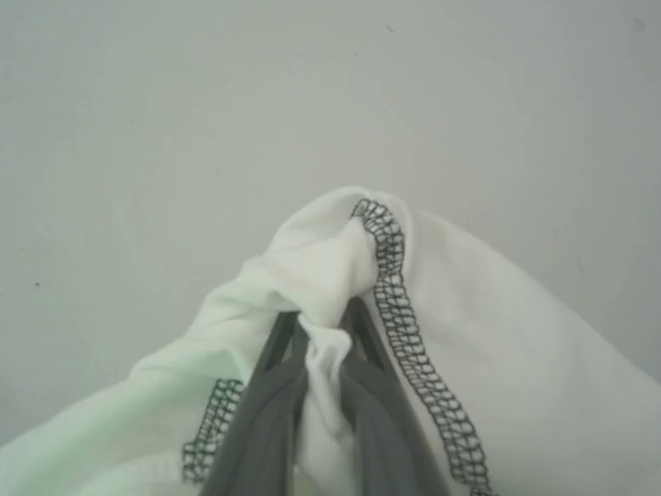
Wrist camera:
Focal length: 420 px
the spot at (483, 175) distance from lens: 37.6 centimeters
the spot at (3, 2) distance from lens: 33.1 centimeters
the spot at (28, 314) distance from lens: 45.1 centimeters
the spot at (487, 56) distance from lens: 33.1 centimeters
